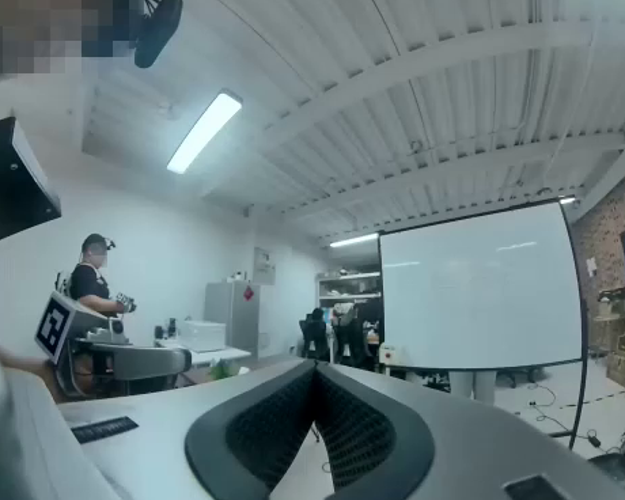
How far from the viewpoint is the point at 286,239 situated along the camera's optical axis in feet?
16.150

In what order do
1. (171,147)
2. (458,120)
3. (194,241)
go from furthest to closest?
(194,241) → (171,147) → (458,120)

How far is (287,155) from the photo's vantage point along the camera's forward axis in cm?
288.7

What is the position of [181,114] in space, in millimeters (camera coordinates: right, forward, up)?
(-1597, 2003, 1655)

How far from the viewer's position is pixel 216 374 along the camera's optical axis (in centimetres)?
129.6

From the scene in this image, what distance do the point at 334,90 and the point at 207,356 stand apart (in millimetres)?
3125

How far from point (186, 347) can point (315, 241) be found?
4.548 m

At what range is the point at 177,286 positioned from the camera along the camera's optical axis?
115.16 inches

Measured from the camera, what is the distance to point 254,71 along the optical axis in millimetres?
1621

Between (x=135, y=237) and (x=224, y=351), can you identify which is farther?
(x=135, y=237)

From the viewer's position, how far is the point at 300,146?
8.827ft

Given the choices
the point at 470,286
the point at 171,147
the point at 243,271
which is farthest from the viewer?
the point at 243,271

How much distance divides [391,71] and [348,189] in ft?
7.703

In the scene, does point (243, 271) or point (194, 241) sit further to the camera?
point (243, 271)

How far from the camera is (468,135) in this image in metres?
2.177

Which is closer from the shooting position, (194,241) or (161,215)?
(161,215)

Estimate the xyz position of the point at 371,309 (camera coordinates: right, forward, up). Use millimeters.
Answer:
(1280, 4243, -1281)

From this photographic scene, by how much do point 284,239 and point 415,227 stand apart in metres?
3.630

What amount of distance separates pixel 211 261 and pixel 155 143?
83.96 inches

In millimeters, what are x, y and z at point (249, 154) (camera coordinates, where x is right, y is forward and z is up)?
(-861, 2602, 1308)

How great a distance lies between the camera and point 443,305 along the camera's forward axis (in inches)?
50.95

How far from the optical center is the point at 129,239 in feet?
8.000

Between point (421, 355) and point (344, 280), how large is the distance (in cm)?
422.7
